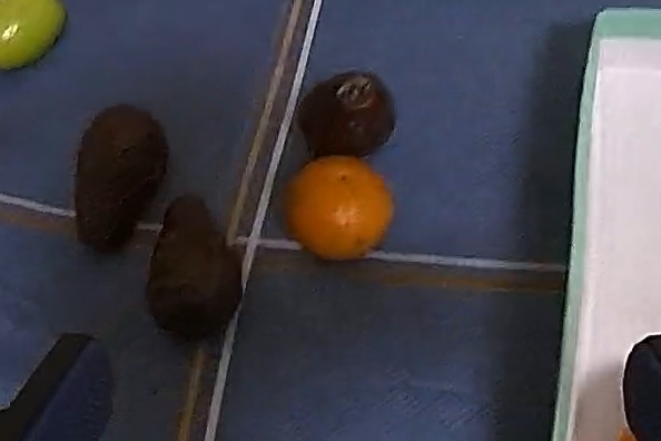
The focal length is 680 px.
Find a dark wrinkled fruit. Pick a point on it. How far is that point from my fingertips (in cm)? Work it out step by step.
Where the fingertips would meet: at (368, 341), depth: about 12.9 cm
Dark wrinkled fruit: at (121, 159), depth: about 24.9 cm
Ahead = object depth - fingertip depth = 24.9 - 12.9 = 12.0 cm
Right of the fingertips: about -9.3 cm
Down from the fingertips: about -3.4 cm
Total distance = sqrt(ahead^2 + right^2 + down^2) = sqrt(12.0^2 + (-9.3)^2 + (-3.4)^2) = 15.6 cm
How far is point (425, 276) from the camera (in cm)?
22.7
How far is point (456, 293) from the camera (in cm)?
22.1
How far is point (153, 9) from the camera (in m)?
0.328
